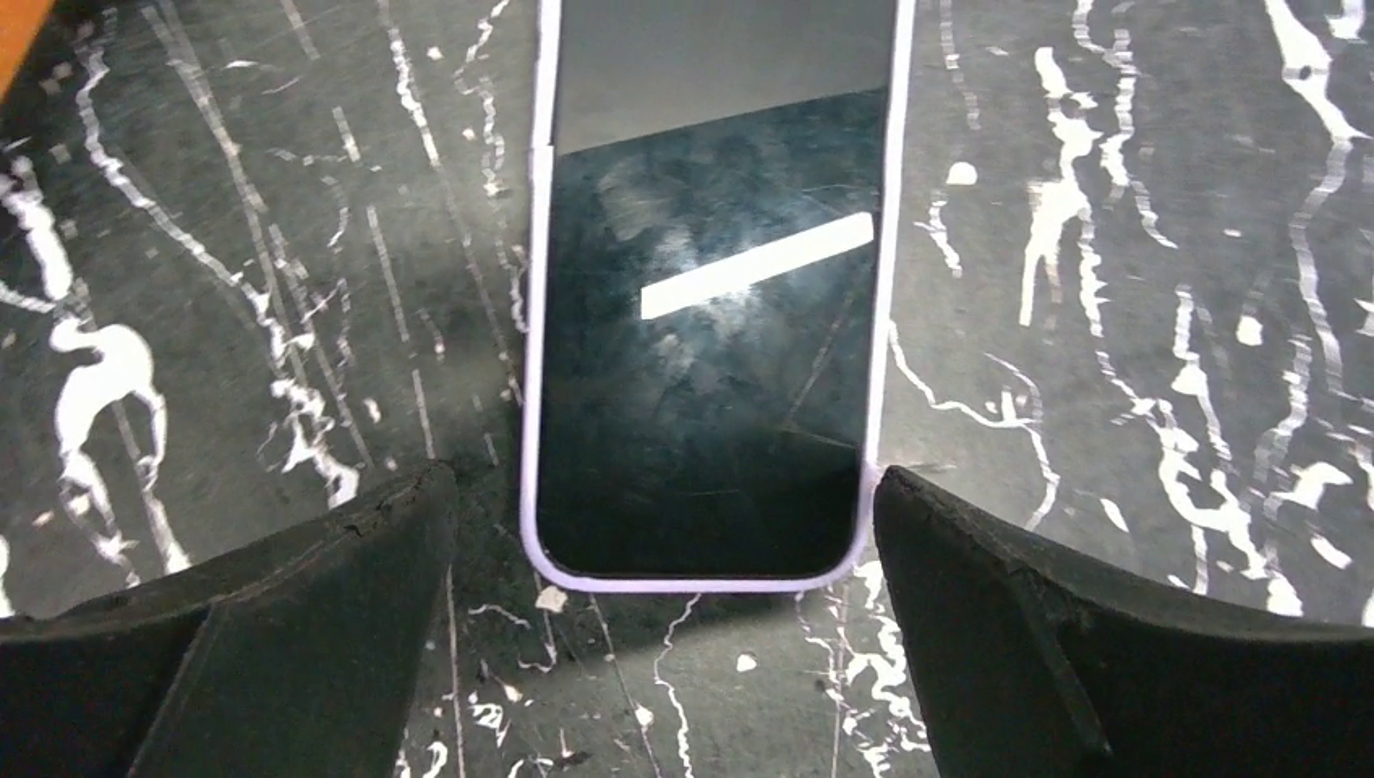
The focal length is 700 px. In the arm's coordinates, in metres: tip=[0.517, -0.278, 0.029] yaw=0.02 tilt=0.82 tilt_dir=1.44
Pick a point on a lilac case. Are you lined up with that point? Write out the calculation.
Lilac case: at (890, 162)
Where the gripper would land if lowered straight down: (658, 472)
Error right in the image ≈ 0.053 m
Error up in the image ≈ 0.070 m
Image right, in the arm's axes = (cos(yaw), sin(yaw)) = (cos(0.02), sin(0.02)) = (1.000, 0.020)
Image up, in the arm's axes = (-sin(yaw), cos(yaw)) = (-0.020, 1.000)
Move = error right * image right + error up * image up = 0.053 * (1.000, 0.020) + 0.070 * (-0.020, 1.000) = (0.052, 0.071) m
New position = tip + move = (0.517, -0.278) + (0.052, 0.071) = (0.569, -0.207) m
Distance to move = sqrt(0.052^2 + 0.071^2) = 0.088 m
Lined up (within 0.02 m)? 0.088 >= 0.02, so no
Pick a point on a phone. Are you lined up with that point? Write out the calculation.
Phone: at (723, 104)
Where the gripper would land if lowered straight down: (658, 472)
Error right in the image ≈ 0.014 m
Error up in the image ≈ 0.081 m
Image right, in the arm's axes = (cos(yaw), sin(yaw)) = (cos(0.02), sin(0.02)) = (1.000, 0.020)
Image up, in the arm's axes = (-sin(yaw), cos(yaw)) = (-0.020, 1.000)
Move = error right * image right + error up * image up = 0.014 * (1.000, 0.020) + 0.081 * (-0.020, 1.000) = (0.012, 0.081) m
New position = tip + move = (0.517, -0.278) + (0.012, 0.081) = (0.529, -0.197) m
Distance to move = sqrt(0.012^2 + 0.081^2) = 0.082 m
Lined up (within 0.02 m)? 0.082 >= 0.02, so no
